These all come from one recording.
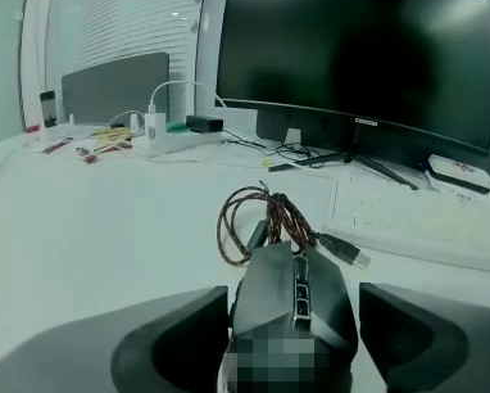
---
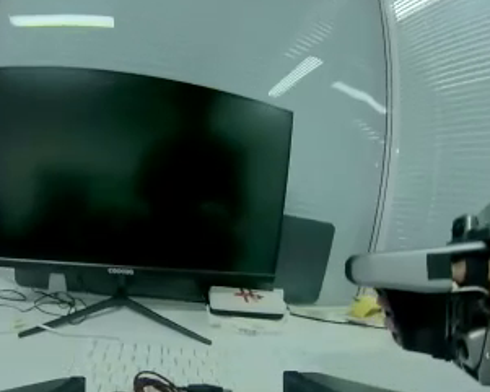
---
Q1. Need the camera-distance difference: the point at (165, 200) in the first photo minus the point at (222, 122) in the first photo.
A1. roughly -8.7 in

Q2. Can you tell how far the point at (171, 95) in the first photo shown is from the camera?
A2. roughly 24.4 in

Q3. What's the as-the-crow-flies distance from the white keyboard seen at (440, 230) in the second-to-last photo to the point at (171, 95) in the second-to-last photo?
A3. roughly 30.2 in

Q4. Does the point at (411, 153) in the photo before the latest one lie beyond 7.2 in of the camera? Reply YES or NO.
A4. YES

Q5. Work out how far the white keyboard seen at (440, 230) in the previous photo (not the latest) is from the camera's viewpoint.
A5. roughly 5.7 in

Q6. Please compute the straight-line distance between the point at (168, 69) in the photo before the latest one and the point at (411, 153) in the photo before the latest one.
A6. roughly 29.3 in

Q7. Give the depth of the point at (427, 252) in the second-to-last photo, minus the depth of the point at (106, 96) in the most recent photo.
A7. -9.9 in

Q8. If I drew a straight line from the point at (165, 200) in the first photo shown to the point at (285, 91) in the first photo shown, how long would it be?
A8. roughly 11.1 in

